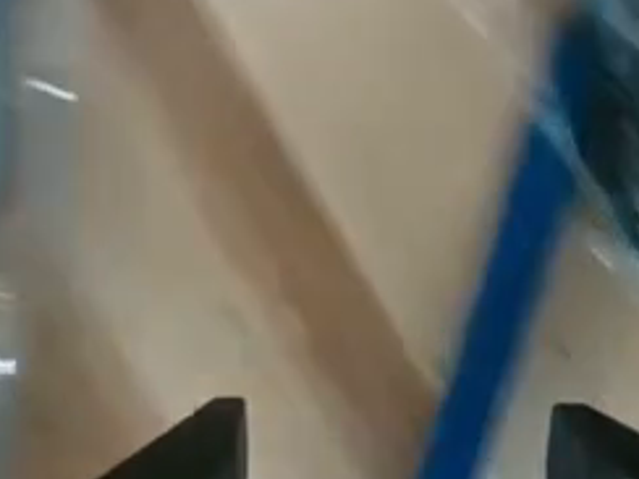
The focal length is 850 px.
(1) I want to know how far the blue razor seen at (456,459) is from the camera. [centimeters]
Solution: 14.5cm or so.
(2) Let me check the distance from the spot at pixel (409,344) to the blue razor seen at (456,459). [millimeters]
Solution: Around 22mm, point to point.
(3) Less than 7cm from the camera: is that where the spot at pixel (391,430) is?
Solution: No
